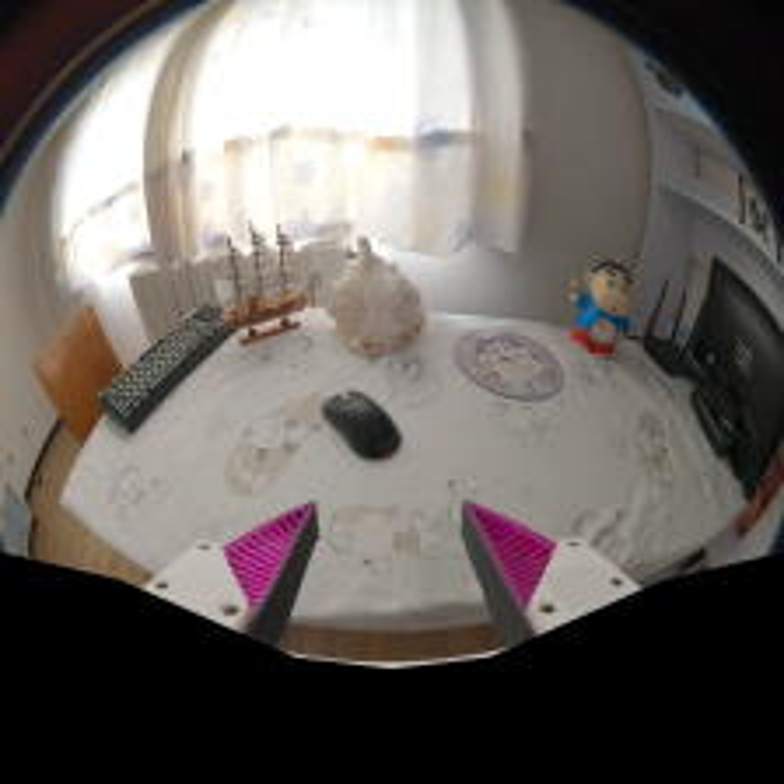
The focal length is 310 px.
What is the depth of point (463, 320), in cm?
66.5
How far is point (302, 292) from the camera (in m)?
0.58
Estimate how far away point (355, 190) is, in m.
0.69
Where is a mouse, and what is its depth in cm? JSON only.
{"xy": [358, 418], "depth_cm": 40.2}
